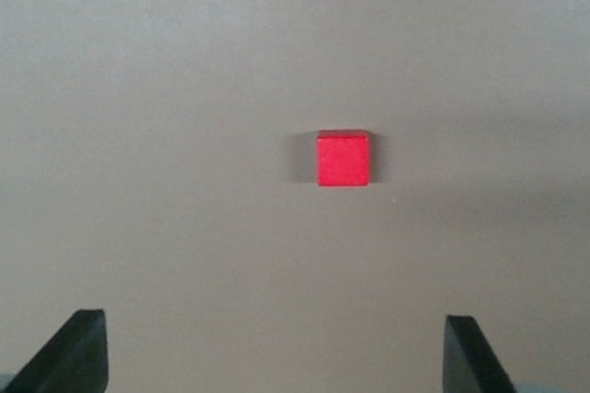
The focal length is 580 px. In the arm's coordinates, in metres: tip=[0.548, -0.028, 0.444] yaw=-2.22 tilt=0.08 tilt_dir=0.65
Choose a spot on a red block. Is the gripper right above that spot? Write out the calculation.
Red block: at (342, 148)
Spot straight below the gripper: (332, 168)
Offset right in the picture ≈ 0.010 m
Offset up in the picture ≈ 0.020 m
Picture right, in the arm's axes = (cos(yaw), sin(yaw)) = (cos(-2.22), sin(-2.22)) = (-0.605, -0.797)
Picture up, in the arm's axes = (-sin(yaw), cos(yaw)) = (0.797, -0.605)
Move = offset right × picture right + offset up × picture up = 0.010 × (-0.605, -0.797) + 0.020 × (0.797, -0.605) = (0.010, -0.020) m
Target = tip + move = (0.548, -0.028) + (0.010, -0.020) = (0.558, -0.048) m
Distance to move = √(0.010² + (-0.020)²) = 0.022 m
Lined up (within 0.02 m)? 0.022 ≥ 0.02, so no
